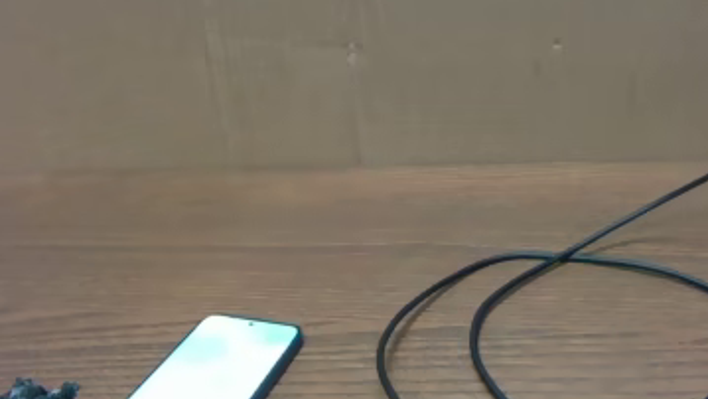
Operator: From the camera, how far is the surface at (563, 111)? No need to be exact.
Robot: 59 cm
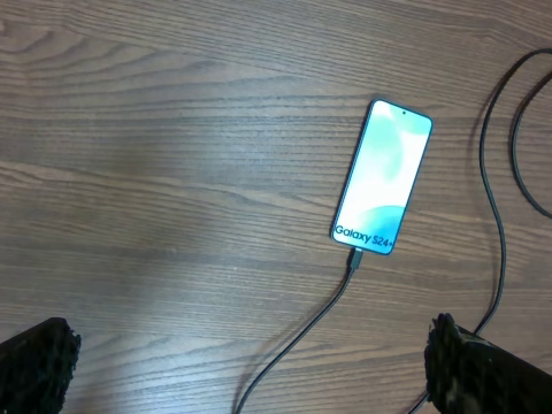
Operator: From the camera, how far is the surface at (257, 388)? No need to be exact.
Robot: 41 cm
